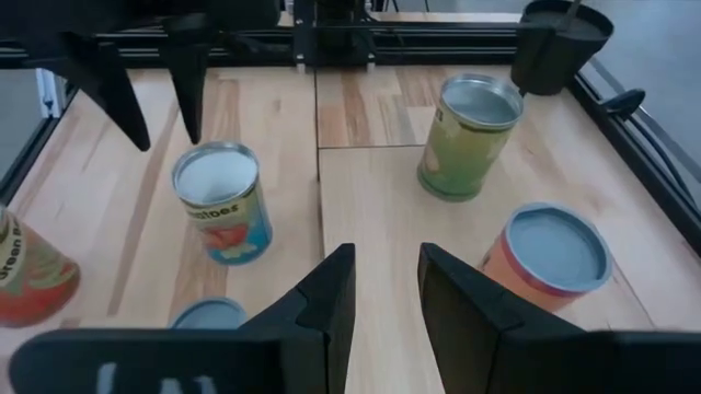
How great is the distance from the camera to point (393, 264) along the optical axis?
298 millimetres

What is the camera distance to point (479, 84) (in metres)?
0.303

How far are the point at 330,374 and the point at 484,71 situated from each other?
1.982 ft

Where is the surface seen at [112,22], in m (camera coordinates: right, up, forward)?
(-0.144, 0.103, 0.202)

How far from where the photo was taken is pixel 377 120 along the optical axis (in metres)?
0.481

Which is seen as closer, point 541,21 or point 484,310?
point 484,310

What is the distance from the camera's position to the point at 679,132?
176.9cm

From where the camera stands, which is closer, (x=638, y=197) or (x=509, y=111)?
(x=509, y=111)

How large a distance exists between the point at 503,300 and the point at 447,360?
0.073 ft

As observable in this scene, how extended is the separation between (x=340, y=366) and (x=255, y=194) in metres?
0.235

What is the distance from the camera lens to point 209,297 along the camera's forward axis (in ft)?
1.036

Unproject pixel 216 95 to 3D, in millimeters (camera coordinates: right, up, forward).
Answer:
(-202, 145, 494)

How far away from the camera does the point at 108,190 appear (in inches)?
15.03

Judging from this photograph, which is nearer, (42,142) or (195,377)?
(195,377)

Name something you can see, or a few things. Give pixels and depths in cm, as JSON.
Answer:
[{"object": "tomato-label can", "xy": [219, 203], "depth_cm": 26.5}]

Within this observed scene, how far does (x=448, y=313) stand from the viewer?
0.077m

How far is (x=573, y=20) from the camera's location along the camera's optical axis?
1.657 feet

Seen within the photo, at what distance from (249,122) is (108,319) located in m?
0.274
